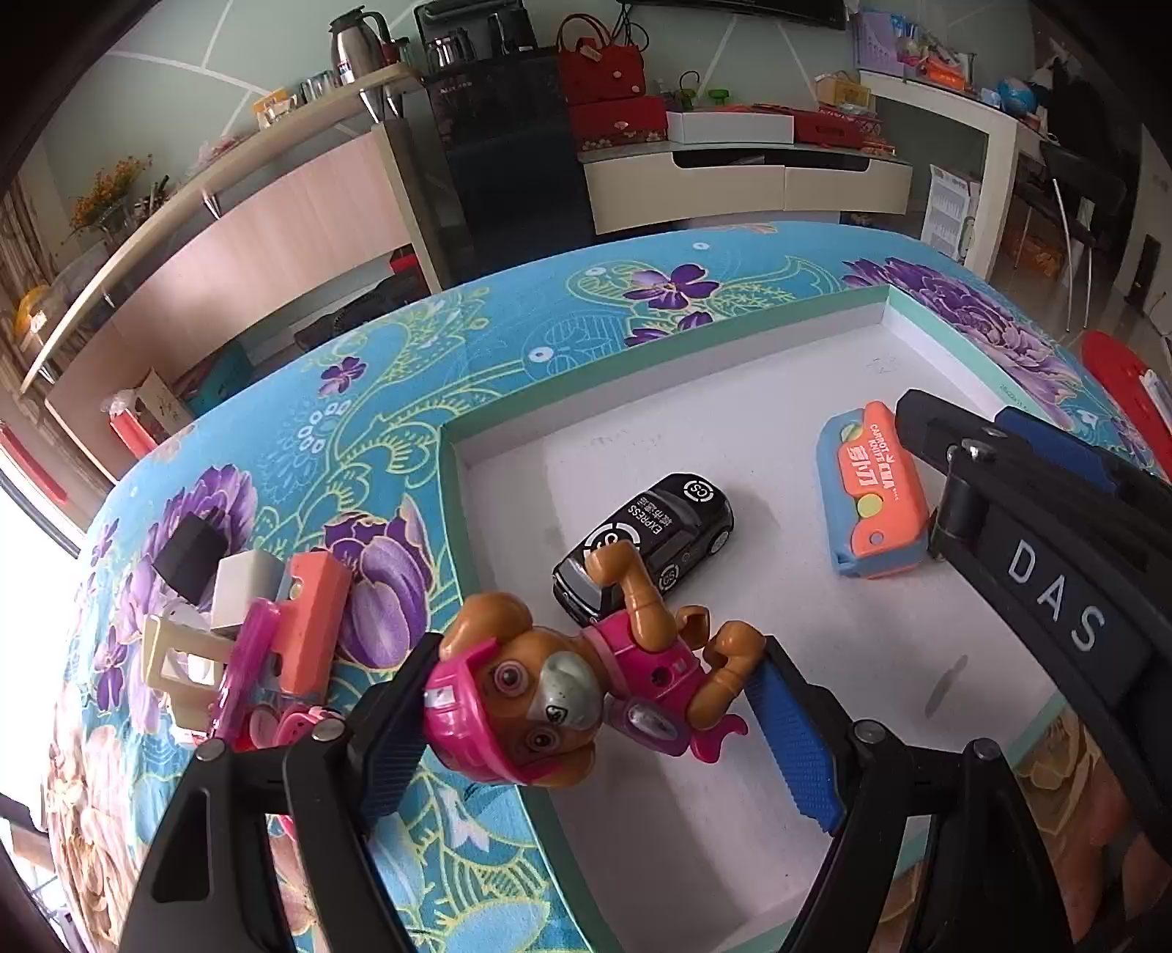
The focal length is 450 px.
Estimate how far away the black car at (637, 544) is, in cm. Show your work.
Actual size ≈ 3.3 cm
Edges: (613, 514), (673, 589)
Apparent size = √((673 − 613)² + (589 − 514)²) = 96 px
Depth = focal length × actual size ÷ apparent size = 450 × 3.3 ÷ 96 = 15.5 cm
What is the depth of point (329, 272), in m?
1.044
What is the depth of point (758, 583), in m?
0.157
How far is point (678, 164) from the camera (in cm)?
96.5
